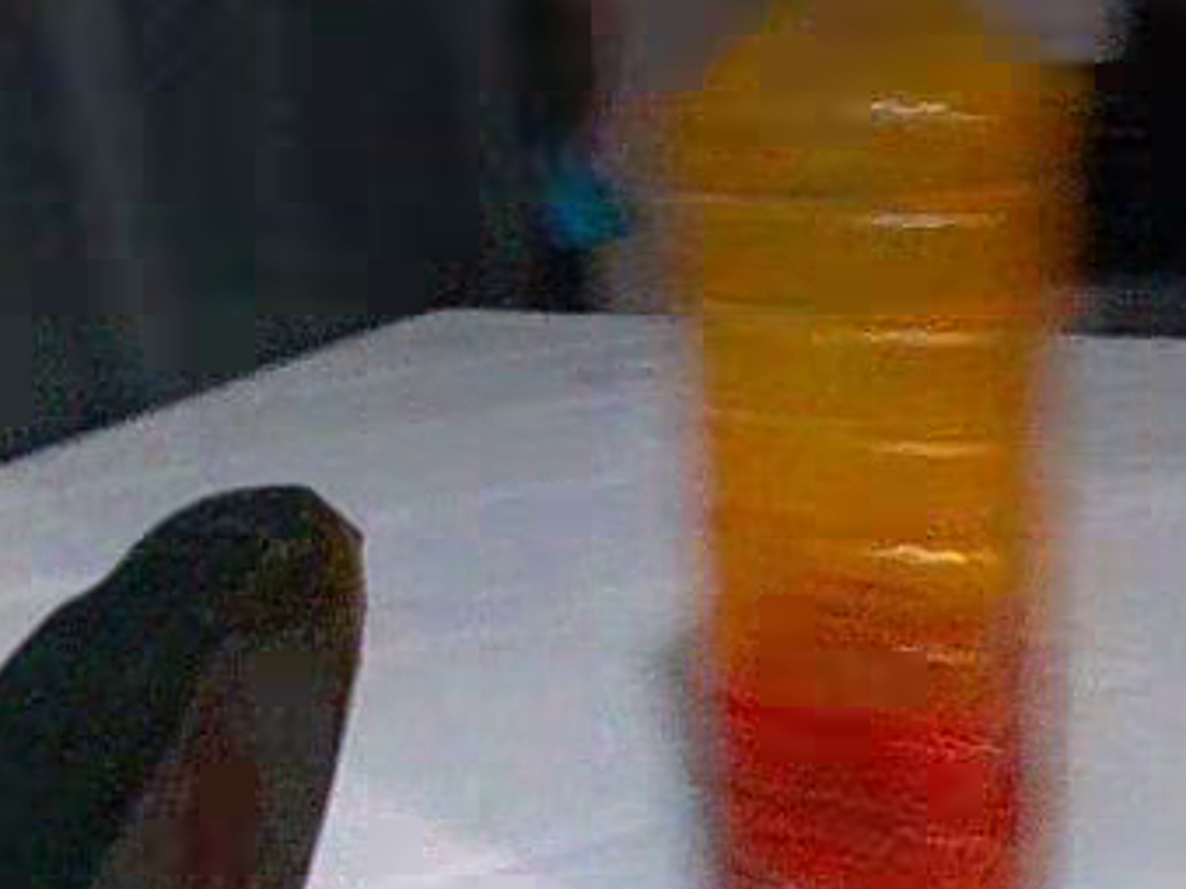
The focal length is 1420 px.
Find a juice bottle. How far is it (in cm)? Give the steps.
Pixel: (865, 397)
Endpoints: (701, 388), (1040, 408)
Span in the image = sqrt((1040 - 701)**2 + (408 - 388)**2) = 340 px
True span ~ 5.1 cm
Depth = focal length * true span / span in the image = 1420 * 5.1 / 340 = 21.3 cm
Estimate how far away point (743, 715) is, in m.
0.237
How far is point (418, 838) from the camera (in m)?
0.312
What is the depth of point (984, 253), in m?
0.199
